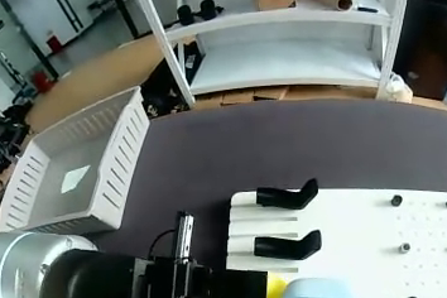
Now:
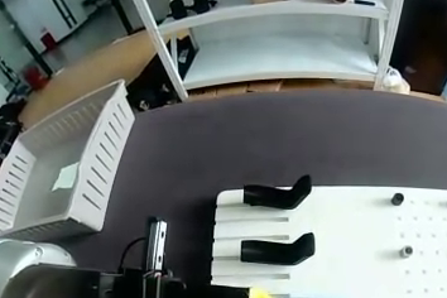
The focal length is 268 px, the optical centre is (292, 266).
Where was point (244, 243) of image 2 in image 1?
[257, 239]
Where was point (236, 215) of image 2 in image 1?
[249, 214]
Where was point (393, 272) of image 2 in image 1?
[392, 266]
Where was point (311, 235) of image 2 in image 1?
[317, 232]
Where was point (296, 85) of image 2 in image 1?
[301, 91]
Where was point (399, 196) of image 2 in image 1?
[398, 197]
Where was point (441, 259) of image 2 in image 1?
[437, 255]
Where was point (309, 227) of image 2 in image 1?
[316, 226]
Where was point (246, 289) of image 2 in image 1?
[265, 273]
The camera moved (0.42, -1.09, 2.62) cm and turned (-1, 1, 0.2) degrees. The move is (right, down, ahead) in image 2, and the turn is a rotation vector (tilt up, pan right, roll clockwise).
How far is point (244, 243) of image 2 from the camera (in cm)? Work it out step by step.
Match in image 1: (257, 239)
Lens distortion: small
Without the rotation = (257, 239) rotated by (1, -1, -0.2) degrees = (252, 234)
Shift in y = 234 - 243 = -9 px, too small to triangulate
Estimated depth ≈ 24.3 cm
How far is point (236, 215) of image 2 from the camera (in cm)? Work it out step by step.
Match in image 1: (249, 214)
Lens distortion: small
Without the rotation = (249, 214) rotated by (1, -1, -0.2) degrees = (244, 209)
Shift in x = 244 - 236 = 8 px, too small to triangulate
Estimated depth ≈ 27.8 cm
